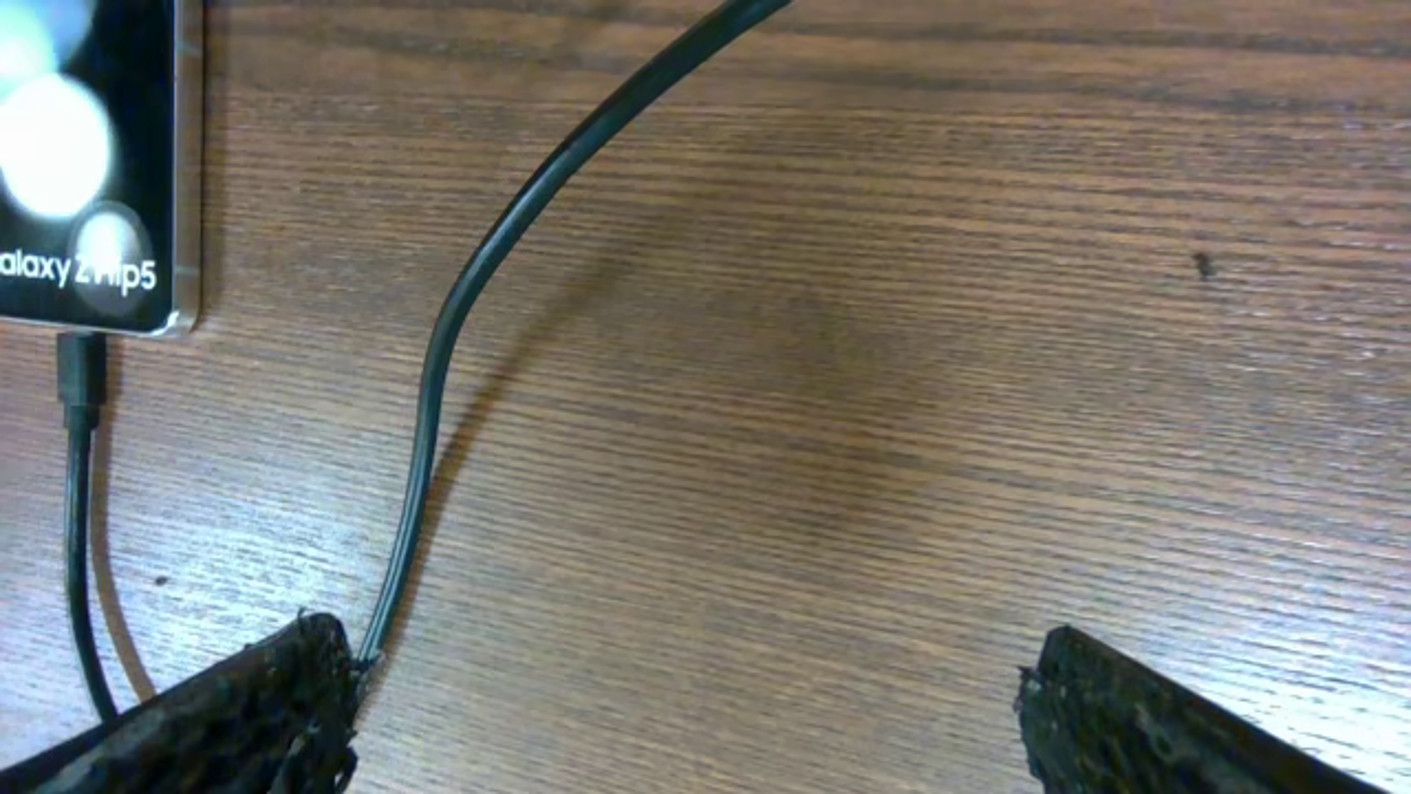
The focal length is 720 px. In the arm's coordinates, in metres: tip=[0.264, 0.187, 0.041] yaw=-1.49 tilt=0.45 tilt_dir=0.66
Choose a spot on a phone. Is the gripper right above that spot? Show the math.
Phone: at (100, 56)
Going straight down, the gripper lands at: (765, 552)
Gap right in the image ≈ -0.167 m
Gap up in the image ≈ 0.112 m
Image right, in the arm's axes = (cos(yaw), sin(yaw)) = (cos(-1.49), sin(-1.49)) = (0.081, -0.997)
Image up, in the arm's axes = (-sin(yaw), cos(yaw)) = (0.997, 0.081)
Move = gap right * image right + gap up * image up = -0.167 * (0.081, -0.997) + 0.112 * (0.997, 0.081) = (0.098, 0.176) m
Target = tip + move = (0.264, 0.187) + (0.098, 0.176) = (0.362, 0.363) m
Distance to move = sqrt(0.098^2 + 0.176^2) = 0.201 m
Lined up (within 0.02 m)? 0.201 >= 0.02, so no
